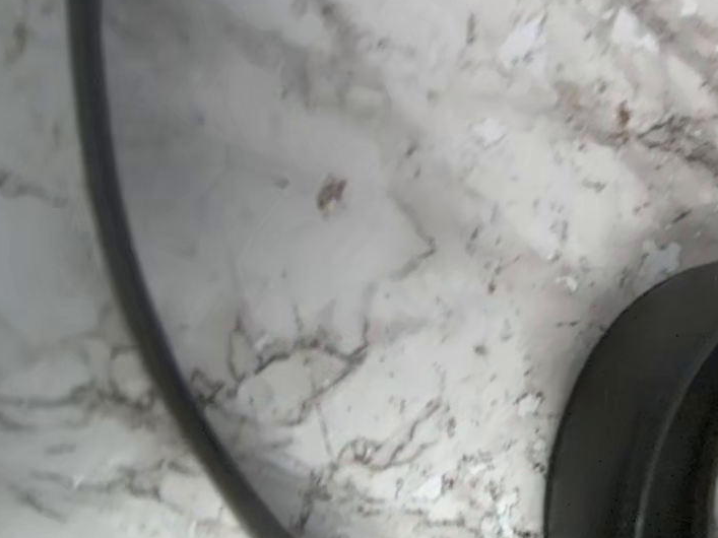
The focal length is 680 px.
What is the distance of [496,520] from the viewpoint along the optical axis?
0.17m

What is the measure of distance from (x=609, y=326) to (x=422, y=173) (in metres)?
0.07

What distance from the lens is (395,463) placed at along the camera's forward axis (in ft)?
0.53

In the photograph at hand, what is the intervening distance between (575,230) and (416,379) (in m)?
0.06

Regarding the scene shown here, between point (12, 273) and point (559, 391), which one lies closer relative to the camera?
point (12, 273)

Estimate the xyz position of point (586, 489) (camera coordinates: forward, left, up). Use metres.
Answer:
(0.162, -0.058, -0.052)

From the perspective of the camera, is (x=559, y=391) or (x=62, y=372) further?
(x=559, y=391)

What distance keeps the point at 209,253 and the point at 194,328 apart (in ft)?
0.05

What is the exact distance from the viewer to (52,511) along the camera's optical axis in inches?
5.39

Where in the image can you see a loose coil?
(593, 482)

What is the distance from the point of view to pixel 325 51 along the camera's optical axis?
0.493 feet

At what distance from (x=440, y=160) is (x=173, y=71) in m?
0.06

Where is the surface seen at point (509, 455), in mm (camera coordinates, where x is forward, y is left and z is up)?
(173, -40, -46)

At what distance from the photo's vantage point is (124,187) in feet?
0.45

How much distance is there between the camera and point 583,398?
173 mm

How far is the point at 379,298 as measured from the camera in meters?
0.16

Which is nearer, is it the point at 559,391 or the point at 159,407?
the point at 159,407

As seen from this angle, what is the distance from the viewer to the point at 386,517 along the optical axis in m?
0.16
